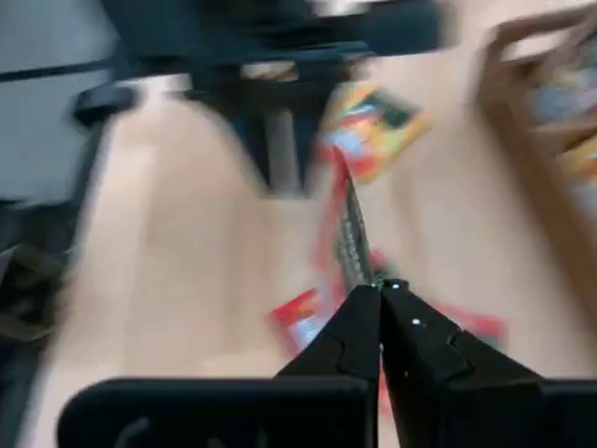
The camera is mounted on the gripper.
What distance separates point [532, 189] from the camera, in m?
Its depth is about 0.237 m.
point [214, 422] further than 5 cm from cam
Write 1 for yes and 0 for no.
0
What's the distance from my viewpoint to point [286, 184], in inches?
Roughly 9.5 in.
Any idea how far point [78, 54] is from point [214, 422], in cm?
Estimated: 221.2 cm.
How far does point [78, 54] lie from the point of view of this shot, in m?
I'd estimate 1.878 m.
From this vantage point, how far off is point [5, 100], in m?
That's 1.780 m.
